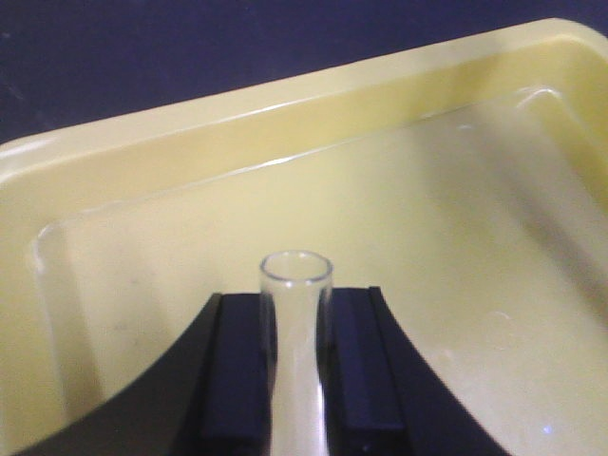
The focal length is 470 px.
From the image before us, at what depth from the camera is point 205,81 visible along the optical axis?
0.251 metres

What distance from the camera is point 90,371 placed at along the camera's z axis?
0.611ft

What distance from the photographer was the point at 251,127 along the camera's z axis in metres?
0.218

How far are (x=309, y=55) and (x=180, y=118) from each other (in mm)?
99

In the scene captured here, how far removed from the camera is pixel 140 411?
67mm

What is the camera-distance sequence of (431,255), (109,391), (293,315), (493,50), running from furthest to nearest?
(493,50), (431,255), (109,391), (293,315)

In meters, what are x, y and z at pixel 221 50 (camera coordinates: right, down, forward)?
(-0.041, -0.088, 0.261)

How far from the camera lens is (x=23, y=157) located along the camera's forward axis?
0.187 m

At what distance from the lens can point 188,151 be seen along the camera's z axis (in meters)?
0.212

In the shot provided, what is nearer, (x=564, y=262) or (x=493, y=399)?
(x=493, y=399)

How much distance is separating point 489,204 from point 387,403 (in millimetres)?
201

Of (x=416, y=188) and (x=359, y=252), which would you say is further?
(x=416, y=188)

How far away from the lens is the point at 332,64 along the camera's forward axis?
26.8cm

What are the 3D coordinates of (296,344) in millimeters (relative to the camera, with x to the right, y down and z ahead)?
(0, 28, 96)

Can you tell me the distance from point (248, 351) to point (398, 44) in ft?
0.797

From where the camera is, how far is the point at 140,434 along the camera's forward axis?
0.062 meters

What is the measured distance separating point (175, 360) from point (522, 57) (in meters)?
0.263

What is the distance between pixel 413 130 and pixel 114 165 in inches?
6.20

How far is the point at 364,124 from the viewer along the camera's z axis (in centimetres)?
25.0

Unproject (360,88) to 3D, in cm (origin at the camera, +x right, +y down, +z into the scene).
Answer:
(3.2, -5.9, 23.1)

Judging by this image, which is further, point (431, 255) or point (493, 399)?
point (431, 255)

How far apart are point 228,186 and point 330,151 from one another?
5.7 centimetres

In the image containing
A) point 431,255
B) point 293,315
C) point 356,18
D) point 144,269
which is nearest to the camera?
point 293,315
